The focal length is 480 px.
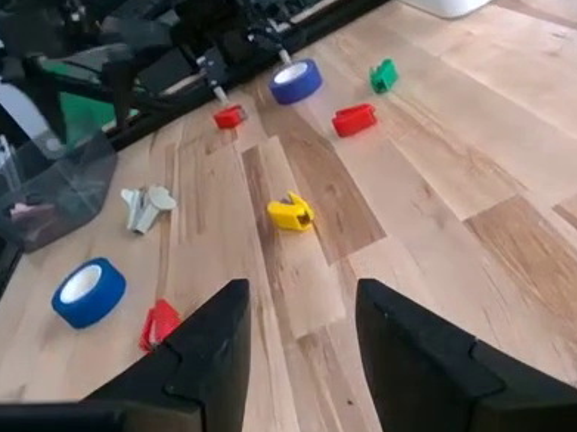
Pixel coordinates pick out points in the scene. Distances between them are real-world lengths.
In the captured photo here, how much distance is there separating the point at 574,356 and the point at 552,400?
18.4 centimetres

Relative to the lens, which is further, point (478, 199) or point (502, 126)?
point (502, 126)

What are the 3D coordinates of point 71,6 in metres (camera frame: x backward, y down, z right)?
(-0.389, -0.177, -0.183)

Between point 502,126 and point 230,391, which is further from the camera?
point 502,126

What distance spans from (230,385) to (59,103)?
1.552 ft

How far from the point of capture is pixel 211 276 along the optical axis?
376 mm

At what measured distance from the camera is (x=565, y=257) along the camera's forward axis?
0.827ft

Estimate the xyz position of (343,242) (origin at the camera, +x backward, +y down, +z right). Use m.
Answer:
(-0.337, 0.019, 0.038)

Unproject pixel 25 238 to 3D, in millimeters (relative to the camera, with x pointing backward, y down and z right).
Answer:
(-574, 28, -328)

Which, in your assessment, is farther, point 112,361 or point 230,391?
point 112,361

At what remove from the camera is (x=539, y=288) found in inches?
9.65

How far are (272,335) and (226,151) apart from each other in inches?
11.50

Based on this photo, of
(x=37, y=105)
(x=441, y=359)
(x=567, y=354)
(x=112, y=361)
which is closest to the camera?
(x=441, y=359)

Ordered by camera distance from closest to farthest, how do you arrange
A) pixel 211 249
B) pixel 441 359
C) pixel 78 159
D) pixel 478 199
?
1. pixel 441 359
2. pixel 478 199
3. pixel 211 249
4. pixel 78 159

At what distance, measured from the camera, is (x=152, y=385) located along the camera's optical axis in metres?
0.061

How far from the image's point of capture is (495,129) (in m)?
0.357

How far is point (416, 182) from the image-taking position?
0.351 meters

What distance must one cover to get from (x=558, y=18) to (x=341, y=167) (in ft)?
0.784

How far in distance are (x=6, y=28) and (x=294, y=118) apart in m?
0.284

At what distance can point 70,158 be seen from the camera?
1.852 feet

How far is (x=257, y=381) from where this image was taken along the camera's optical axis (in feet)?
0.917

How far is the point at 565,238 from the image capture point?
261 mm

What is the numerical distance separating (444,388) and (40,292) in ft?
1.704
